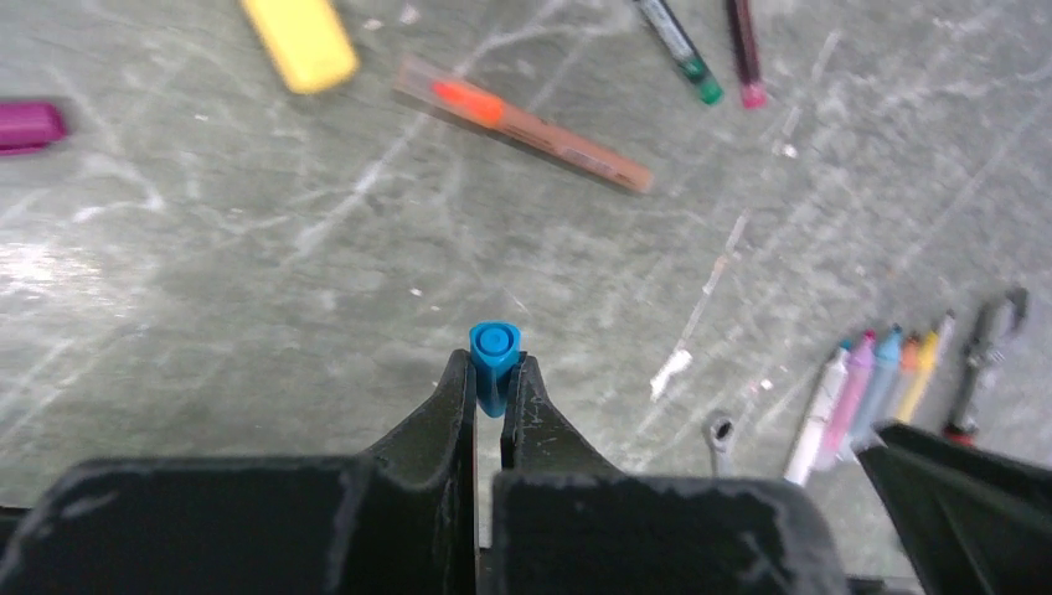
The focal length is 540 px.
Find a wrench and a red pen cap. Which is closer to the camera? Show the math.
Wrench: pixel (721, 424), depth ≈ 32.3 cm
Red pen cap: pixel (31, 120), depth ≈ 14.8 cm
Depths: 14.8 < 32.3
Closer to the camera: red pen cap
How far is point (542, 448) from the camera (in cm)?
8.2
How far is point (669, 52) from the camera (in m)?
0.233
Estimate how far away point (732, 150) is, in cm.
26.5
